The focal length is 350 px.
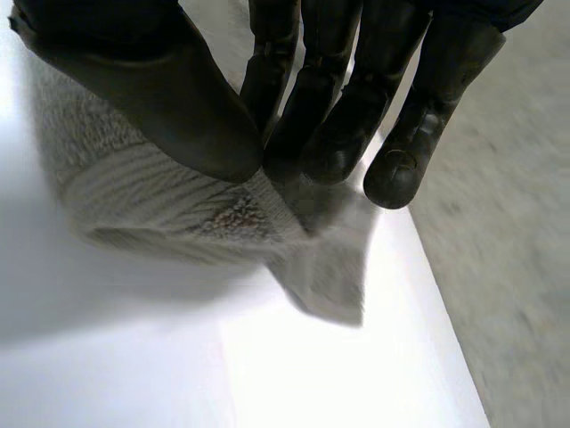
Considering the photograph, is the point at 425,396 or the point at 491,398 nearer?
the point at 425,396

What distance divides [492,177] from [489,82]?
0.166 m

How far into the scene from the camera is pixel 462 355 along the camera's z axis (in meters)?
0.589

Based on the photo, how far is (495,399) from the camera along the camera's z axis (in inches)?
22.25

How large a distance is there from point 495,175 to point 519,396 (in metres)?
0.355

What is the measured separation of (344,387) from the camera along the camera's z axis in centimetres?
25.9

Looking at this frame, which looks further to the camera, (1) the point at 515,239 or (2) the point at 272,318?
(1) the point at 515,239

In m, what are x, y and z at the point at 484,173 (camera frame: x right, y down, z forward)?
(0.347, -0.064, 0.595)

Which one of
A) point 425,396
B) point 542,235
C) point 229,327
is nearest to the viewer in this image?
point 229,327

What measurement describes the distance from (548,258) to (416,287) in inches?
8.33

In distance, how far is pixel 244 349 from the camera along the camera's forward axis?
0.645ft

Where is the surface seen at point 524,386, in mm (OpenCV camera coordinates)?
(380, 275, 546)

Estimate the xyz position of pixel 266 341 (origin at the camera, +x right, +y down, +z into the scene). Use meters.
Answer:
(-0.009, 0.078, 0.212)

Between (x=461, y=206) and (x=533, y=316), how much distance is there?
20.2 centimetres

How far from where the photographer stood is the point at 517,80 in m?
0.578

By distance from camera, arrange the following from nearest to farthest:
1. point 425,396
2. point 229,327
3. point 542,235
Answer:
point 229,327 → point 425,396 → point 542,235

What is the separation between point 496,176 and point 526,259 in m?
0.143

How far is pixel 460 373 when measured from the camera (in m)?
0.547

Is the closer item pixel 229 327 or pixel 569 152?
pixel 229 327

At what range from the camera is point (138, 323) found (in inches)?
6.24

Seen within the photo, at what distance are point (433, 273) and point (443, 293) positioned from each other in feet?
0.128

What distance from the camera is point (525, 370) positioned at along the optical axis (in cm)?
54.6

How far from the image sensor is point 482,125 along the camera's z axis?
1.977 ft
